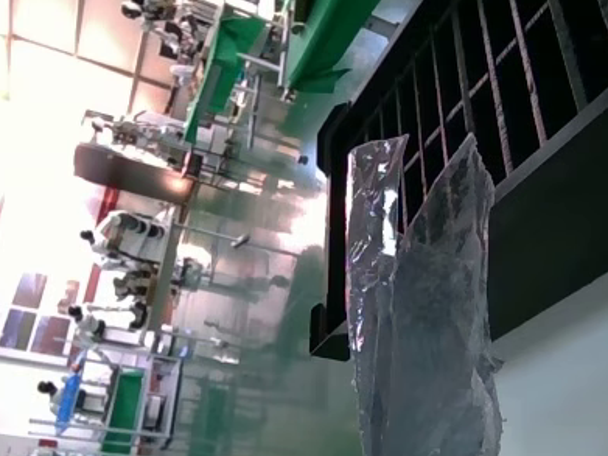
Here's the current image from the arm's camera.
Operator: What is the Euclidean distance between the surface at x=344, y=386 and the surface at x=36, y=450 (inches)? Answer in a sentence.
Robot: The distance of the surface at x=344, y=386 from the surface at x=36, y=450 is about 180.6 in.
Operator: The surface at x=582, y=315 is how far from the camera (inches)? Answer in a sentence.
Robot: The surface at x=582, y=315 has a depth from the camera of 20.4 in.
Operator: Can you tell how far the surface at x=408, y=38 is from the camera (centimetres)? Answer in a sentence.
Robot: The range from the camera to the surface at x=408, y=38 is 70.0 cm.
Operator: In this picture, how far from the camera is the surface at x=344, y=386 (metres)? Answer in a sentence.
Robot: The depth of the surface at x=344, y=386 is 2.845 m.
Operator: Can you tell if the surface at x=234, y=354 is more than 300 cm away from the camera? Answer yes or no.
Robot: yes
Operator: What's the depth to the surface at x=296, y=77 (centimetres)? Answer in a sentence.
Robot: The estimated depth of the surface at x=296, y=77 from the camera is 191.6 cm.
